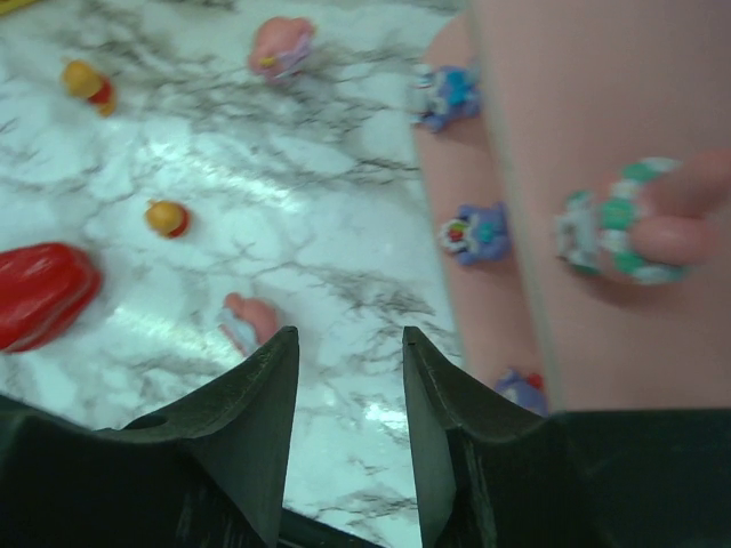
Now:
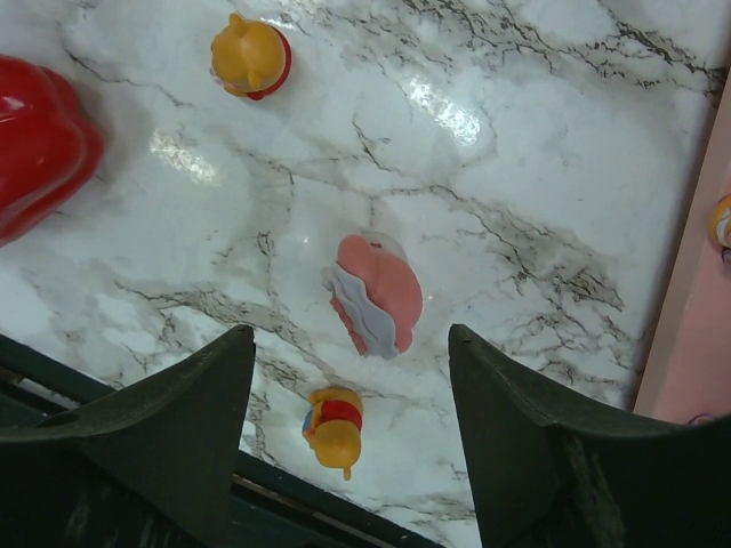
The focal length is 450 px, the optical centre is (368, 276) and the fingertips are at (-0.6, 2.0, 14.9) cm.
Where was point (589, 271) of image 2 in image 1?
[400, 293]
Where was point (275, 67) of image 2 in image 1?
[176, 219]
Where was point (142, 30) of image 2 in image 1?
[119, 220]
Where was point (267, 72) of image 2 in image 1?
[172, 221]
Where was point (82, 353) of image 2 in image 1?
[95, 414]
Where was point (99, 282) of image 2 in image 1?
[103, 362]
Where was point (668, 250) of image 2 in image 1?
[446, 269]
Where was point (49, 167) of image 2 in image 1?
[71, 286]
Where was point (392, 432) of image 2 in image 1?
[307, 440]
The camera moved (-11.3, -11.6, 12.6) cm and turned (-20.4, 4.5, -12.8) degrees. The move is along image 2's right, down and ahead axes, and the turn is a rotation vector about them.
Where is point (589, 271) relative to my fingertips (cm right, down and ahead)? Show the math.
Same point in image 1: (400, 293)
Lens distortion: small
Corrected for the turn = (400, 293) rotated by (20.4, -4.5, 12.8) degrees = (379, 132)
Shift in x = 379 - 589 = -210 px
Pixels from centre = 379 - 368 = 11 px
Depth = (focal length × move right - pixels from centre × move ahead) / shift = (450 × (-11.3) - 11 × 12.6) / (-210) = (-5085 - 138.6) / (-210) = -5223.6 / (-210) = 24.9 cm
Right of the camera ≈ 12.4 cm
Down from the camera ≈ -0.3 cm
From the fingertips = (right, down, depth) - fingertips = (12.4, -0.3, 24.9) - (-0.6, 2.0, 14.9) = (13.0, -2.3, 10.0) cm
Between the fingers? no
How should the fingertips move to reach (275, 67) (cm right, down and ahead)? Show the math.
Same point in image 1: (176, 219)
Lens distortion: small
Corrected for the turn = (176, 219) rotated by (20.4, -4.5, 12.8) degrees = (142, -21)
Shift in x = 142 - 275 = -133 px
Pixels from centre = 142 - 368 = -226 px
Depth = (focal length × move right - pixels from centre × move ahead) / shift = (450 × (-11.3) - (-226) × 12.6) / (-133) = (-5085 - (-2847.6)) / (-133) = -2237.4 / (-133) = 16.8 cm
Right of the camera = (x - centre x) × depth / focal length = (275 - 368) × 16.8 / 450 = -3.5 cm
Down from the camera = (y - centre y) × depth / focal length = (67 - 276) × 16.8 / 450 = -7.8 cm
From the fingertips = (right, down, depth) - fingertips = (-3.5, -7.8, 16.8) - (-0.6, 2.0, 14.9) = (-2.9, -9.8, 1.9) cm
Between the fingers? no
